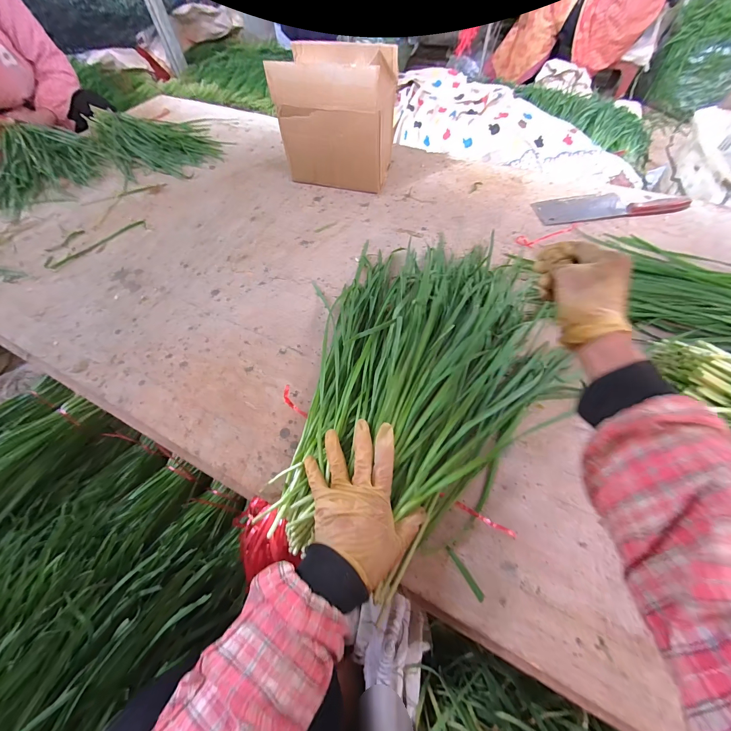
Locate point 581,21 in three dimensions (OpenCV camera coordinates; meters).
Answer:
(0.953, -1.520, 1.423)

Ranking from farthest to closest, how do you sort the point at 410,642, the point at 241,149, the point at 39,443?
the point at 241,149 > the point at 39,443 > the point at 410,642

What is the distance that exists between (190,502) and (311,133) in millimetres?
788

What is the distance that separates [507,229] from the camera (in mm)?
667

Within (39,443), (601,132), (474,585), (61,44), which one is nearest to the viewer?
(474,585)

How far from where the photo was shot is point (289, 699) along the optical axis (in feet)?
0.78

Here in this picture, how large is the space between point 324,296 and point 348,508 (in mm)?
376

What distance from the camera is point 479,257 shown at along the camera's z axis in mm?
617

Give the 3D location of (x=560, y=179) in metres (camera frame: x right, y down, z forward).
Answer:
(0.647, -0.618, 1.070)

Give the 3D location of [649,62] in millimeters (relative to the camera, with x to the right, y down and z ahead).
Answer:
(1296, -1386, 1471)

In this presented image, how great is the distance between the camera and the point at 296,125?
677mm

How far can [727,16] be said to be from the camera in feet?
4.67

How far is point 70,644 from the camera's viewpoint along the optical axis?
17.20 inches

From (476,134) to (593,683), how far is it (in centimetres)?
141.8

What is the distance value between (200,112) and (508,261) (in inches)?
43.87

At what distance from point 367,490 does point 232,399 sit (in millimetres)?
250

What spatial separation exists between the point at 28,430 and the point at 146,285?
0.36 m

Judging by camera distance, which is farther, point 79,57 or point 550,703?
point 79,57

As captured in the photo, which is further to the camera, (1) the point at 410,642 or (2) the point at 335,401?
(1) the point at 410,642

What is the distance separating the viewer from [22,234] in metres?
0.72

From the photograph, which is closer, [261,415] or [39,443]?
[261,415]

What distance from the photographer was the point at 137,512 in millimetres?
587

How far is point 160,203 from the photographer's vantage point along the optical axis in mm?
780
